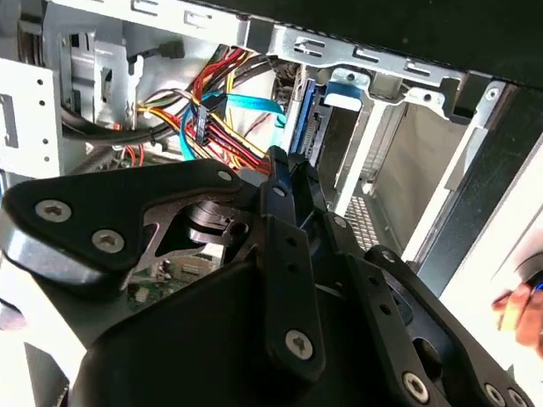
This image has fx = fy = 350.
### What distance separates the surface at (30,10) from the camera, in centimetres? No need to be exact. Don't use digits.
Fourteen centimetres.

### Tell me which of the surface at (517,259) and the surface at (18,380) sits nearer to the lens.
The surface at (18,380).

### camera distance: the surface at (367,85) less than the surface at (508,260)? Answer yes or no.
Yes.

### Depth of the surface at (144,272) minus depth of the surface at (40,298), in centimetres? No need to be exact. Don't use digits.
Thirty-three centimetres.

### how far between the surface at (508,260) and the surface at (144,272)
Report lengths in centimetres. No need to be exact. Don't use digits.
Forty-one centimetres.

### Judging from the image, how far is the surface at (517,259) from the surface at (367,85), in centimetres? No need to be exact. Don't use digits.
Thirty-four centimetres.

